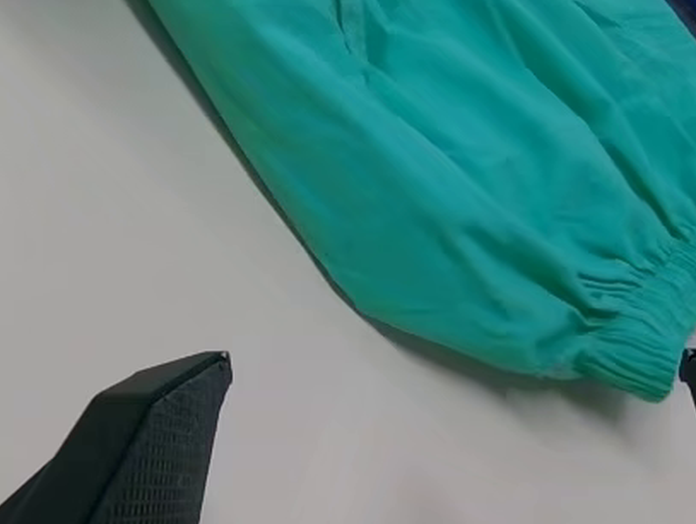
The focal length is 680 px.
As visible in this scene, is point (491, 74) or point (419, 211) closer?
point (419, 211)

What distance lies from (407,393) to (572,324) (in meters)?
0.060

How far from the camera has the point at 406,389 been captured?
19.7cm

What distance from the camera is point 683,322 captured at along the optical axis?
24.3 cm

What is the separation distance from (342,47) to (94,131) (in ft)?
0.281

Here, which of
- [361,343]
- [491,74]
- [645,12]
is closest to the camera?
[361,343]

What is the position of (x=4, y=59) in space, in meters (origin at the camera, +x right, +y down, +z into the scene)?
(-0.100, -0.059, 0.205)

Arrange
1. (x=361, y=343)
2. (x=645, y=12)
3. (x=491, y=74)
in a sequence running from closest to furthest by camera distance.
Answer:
(x=361, y=343), (x=491, y=74), (x=645, y=12)

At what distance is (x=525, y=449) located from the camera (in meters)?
0.201

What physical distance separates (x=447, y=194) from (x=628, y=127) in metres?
0.127

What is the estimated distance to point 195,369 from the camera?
0.308 ft

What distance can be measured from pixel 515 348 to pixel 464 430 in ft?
0.095

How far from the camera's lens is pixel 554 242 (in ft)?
0.797

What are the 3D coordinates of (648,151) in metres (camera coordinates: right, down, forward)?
(0.137, -0.050, 0.303)

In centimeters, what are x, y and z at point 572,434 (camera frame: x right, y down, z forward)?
(7.3, 5.6, 21.3)

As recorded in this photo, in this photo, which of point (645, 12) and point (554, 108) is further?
point (645, 12)

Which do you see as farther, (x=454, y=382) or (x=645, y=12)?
(x=645, y=12)

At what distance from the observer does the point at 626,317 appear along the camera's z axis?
0.228 metres

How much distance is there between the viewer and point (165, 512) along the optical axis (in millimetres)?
77

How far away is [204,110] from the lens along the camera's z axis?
0.229 meters

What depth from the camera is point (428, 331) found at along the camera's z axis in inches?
7.95

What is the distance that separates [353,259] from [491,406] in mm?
63

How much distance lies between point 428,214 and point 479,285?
26 millimetres
